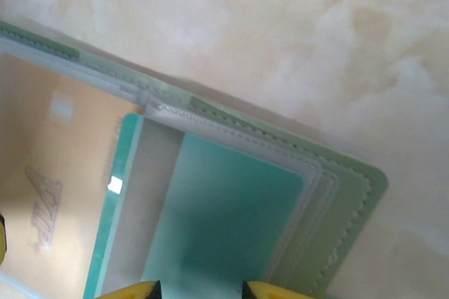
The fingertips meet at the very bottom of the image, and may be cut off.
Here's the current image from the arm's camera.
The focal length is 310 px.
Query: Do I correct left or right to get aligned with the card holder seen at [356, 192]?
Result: Right.
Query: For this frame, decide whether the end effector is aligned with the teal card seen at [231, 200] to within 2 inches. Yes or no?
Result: Yes.
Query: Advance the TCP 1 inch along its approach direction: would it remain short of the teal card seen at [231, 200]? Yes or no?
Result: No.
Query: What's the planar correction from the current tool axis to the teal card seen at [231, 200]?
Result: Right by 0.4 inches and up by 1.0 inches.
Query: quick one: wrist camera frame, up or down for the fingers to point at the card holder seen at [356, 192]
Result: Up.
